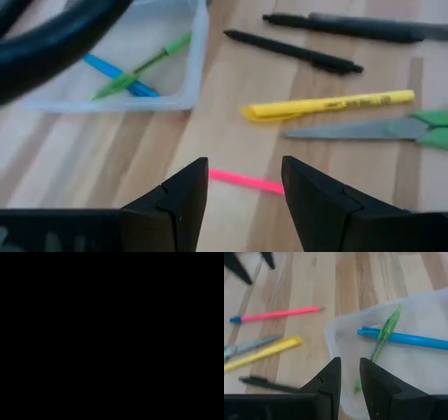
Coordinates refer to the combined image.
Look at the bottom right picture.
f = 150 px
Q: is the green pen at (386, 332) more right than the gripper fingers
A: yep
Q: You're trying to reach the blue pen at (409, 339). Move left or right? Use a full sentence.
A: To grasp the blue pen at (409, 339), the jaws have to slide right.
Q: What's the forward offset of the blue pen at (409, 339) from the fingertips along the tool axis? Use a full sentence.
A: The axial distance from the jaws to the blue pen at (409, 339) is 0.101 metres.
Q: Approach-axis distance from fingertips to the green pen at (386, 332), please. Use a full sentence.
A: The gripper's remaining advance to be level with the green pen at (386, 332) is 0.109 metres.
